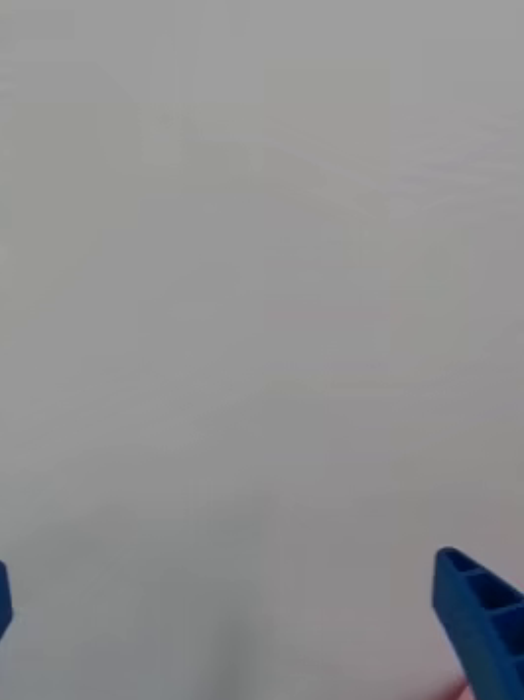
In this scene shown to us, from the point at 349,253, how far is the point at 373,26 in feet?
0.171

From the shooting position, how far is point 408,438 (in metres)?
0.228

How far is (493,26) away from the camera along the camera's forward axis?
0.612 feet

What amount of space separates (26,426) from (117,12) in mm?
91

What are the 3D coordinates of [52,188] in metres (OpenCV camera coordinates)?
(-0.043, -0.033, 0.157)

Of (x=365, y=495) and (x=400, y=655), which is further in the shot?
(x=400, y=655)

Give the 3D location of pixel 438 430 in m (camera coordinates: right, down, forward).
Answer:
(0.052, 0.024, 0.232)

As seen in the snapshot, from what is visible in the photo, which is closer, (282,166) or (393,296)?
(282,166)

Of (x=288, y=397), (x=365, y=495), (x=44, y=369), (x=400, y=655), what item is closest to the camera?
(x=44, y=369)

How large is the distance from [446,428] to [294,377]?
2.28 inches

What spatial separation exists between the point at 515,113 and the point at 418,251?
0.138 feet

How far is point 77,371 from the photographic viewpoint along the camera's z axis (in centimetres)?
17.5

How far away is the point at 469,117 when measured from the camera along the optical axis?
0.193 m

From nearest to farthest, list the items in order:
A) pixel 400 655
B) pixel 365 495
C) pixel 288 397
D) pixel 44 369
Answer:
pixel 44 369, pixel 288 397, pixel 365 495, pixel 400 655

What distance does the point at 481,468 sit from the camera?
0.246m

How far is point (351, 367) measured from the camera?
208 millimetres

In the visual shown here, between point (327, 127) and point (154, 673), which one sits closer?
point (327, 127)

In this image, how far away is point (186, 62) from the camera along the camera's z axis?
0.521ft

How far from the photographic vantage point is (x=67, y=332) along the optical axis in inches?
6.72

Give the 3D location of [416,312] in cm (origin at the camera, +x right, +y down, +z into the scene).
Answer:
(4.1, -1.0, 21.0)

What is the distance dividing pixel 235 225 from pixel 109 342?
0.039 m

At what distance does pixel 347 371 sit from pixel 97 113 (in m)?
0.094

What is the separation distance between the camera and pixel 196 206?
17.2cm
